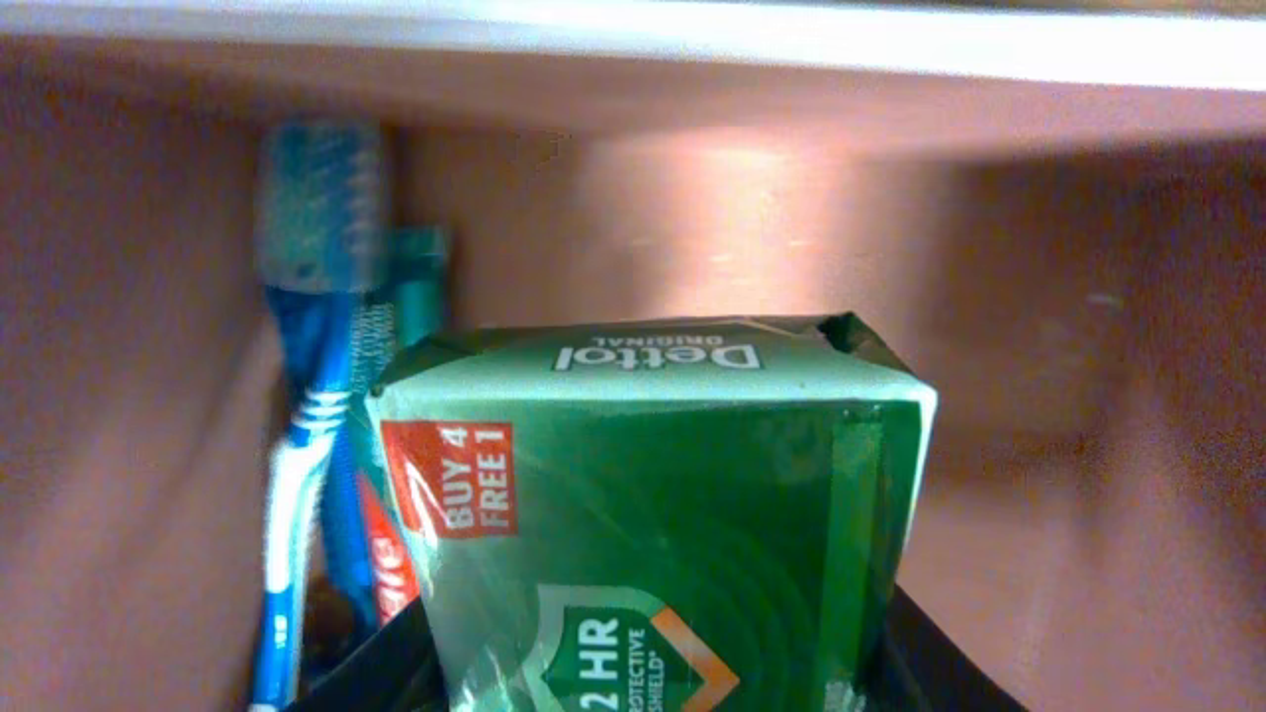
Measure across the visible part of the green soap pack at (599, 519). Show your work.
Actual span ~ 4.7 cm
Edges: (403, 524), (913, 511)
Span in pixels = sqrt((913 - 403)**2 + (524 - 511)**2) = 510 px
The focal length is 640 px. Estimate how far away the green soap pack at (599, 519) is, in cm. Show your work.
Distance from the camera = focal length * actual span / span in pixels = 640 * 4.7 / 510 = 5.9 cm
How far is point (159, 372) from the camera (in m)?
0.12
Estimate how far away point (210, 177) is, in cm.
12.9
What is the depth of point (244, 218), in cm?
14.0
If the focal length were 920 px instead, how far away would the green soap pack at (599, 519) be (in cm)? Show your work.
Distance from the camera = focal length * actual span / span in pixels = 920 * 4.7 / 510 = 8.5 cm
